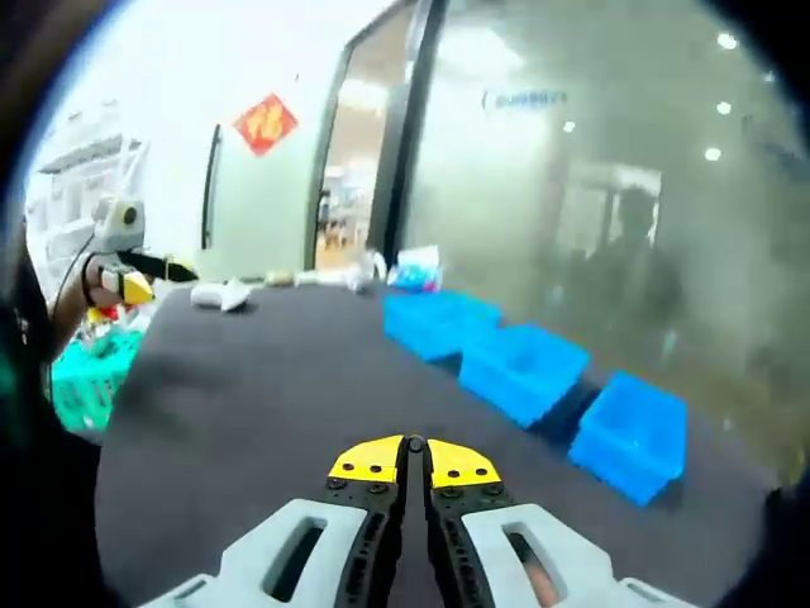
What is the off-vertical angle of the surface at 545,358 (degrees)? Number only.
5
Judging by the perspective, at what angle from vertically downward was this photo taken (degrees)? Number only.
72
